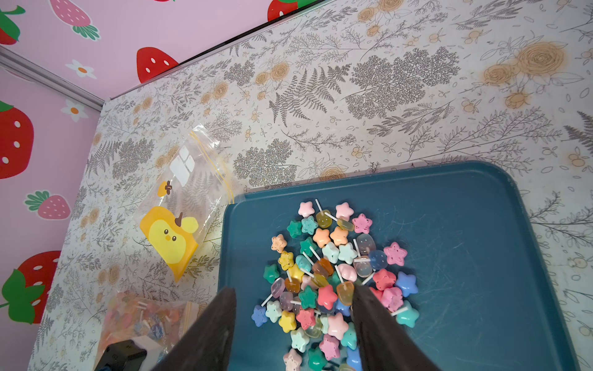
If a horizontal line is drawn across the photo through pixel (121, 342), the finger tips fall above it.
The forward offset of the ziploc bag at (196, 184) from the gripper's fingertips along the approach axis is 30.8 cm.
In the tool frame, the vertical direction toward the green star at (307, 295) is down.
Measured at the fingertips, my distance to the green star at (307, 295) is 17.5 cm.
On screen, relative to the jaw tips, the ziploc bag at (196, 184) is higher.
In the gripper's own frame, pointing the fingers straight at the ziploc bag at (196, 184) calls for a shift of 19.7 cm left and 10.4 cm down.
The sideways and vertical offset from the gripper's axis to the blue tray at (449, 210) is 18.0 cm right and 4.7 cm down.
